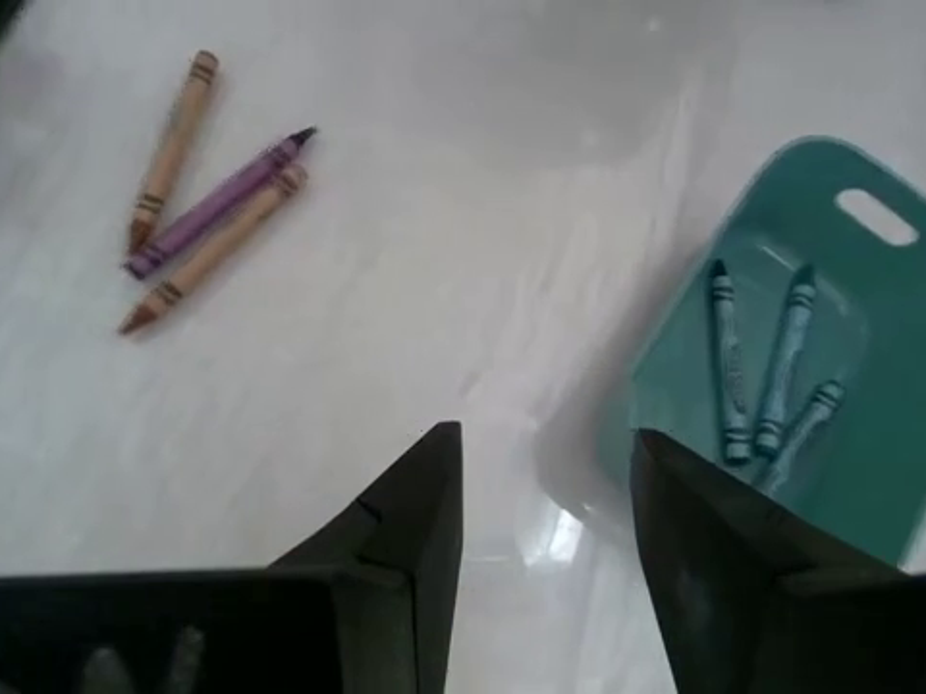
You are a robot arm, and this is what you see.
### Along the approach direction, how far must the gripper still advance to reach the teal crayon near column 799, row 299?
1: 172 mm
2: 306 mm
3: 543 mm
4: 97 mm
1

### how far should the hand go to the side and up or down to be in front of the brown paper-wrapped crayon near column 195, row 95
1: right by 133 mm and down by 65 mm
2: right by 133 mm and up by 65 mm
3: left by 133 mm and down by 65 mm
4: left by 133 mm and up by 65 mm
4

### Which way, and how far, should the hand shift sideways to be centered on the purple crayon near column 207, row 213?
1: left by 122 mm
2: right by 122 mm
1

### I need to know whether the teal basket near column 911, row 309 is less than 100 mm from the hand's fingertips.
1: No
2: Yes
1

